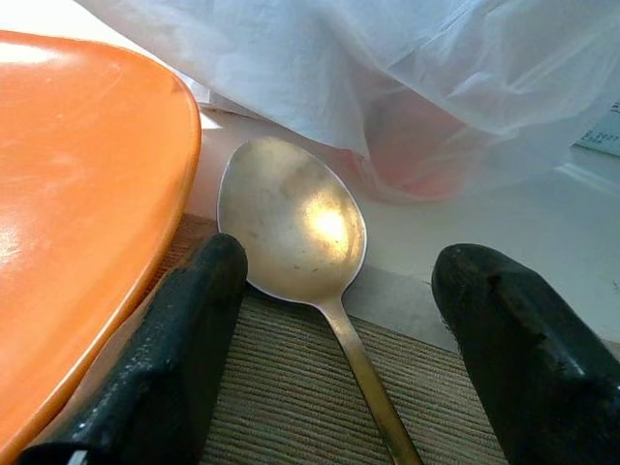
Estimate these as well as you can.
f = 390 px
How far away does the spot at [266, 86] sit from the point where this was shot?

9.8 cm

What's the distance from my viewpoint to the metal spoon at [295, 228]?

12.4 cm

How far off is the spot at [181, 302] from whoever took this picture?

6.8 cm

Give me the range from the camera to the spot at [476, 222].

13.7 cm

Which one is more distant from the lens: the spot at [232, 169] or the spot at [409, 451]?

the spot at [232, 169]

